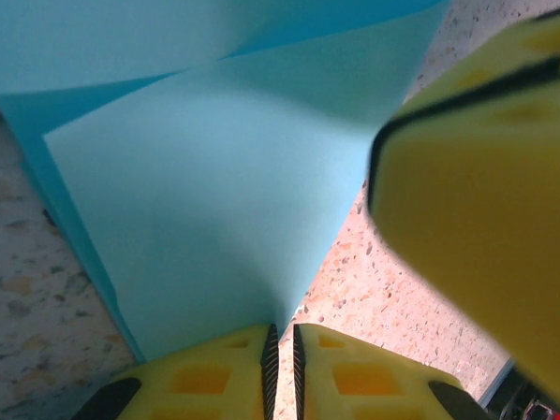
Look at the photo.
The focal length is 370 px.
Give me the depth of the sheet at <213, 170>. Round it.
about 7 centimeters
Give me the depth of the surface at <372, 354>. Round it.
about 7 centimeters
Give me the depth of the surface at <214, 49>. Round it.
about 6 centimeters
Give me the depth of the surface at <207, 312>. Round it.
about 8 centimeters
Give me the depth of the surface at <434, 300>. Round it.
about 16 centimeters
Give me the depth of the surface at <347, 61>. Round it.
about 8 centimeters
